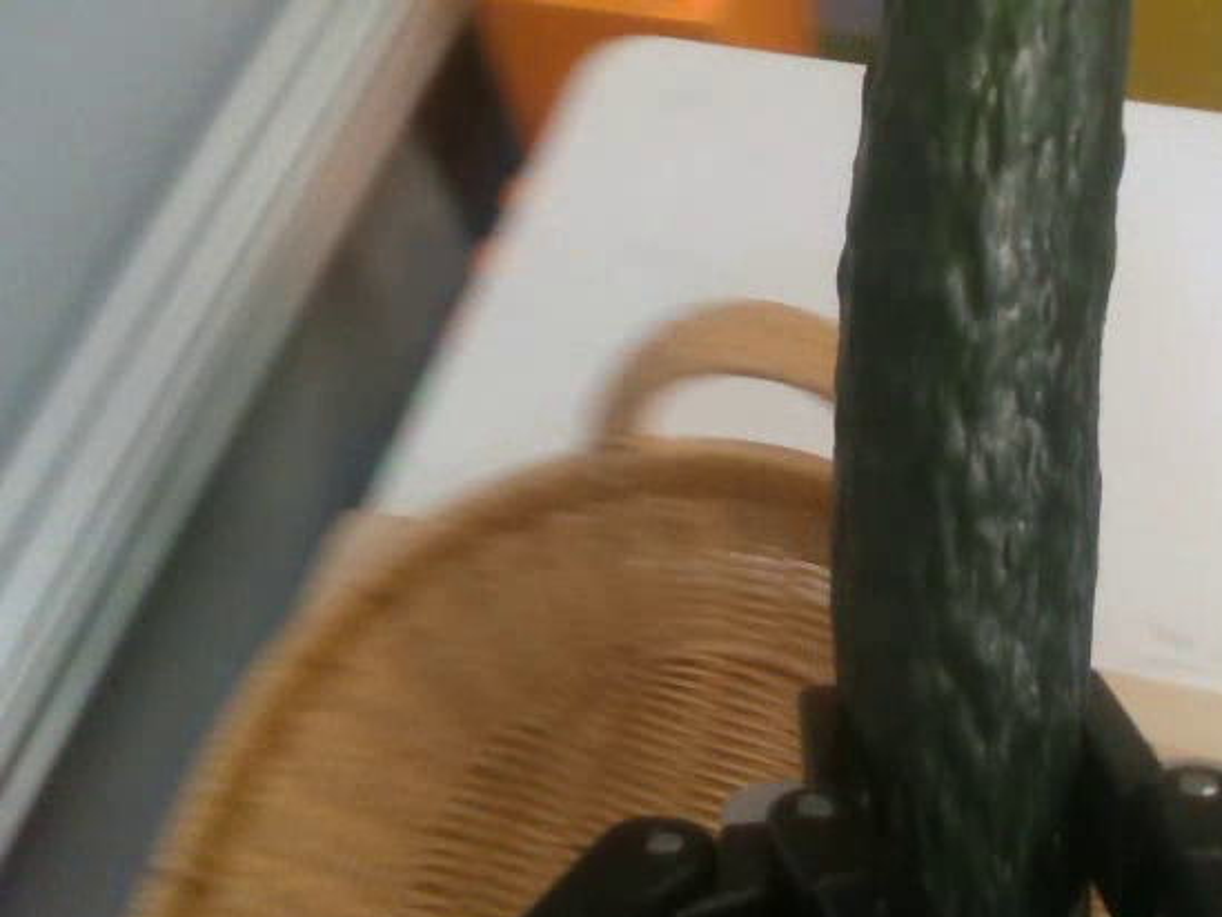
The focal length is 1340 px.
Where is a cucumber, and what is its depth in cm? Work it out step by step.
Location: (976, 261)
Edge pixels: (836, 471), (1098, 485)
Apparent size = √((1098 - 836)² + (485 - 471)²) = 262 px
Real size ≈ 3.0 cm
Distance from the camera = focal length · real size / apparent size = 1340 · 3.0 / 262 = 15.3 cm
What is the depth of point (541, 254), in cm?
60.0
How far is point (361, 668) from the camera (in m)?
0.428
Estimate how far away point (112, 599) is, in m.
0.586
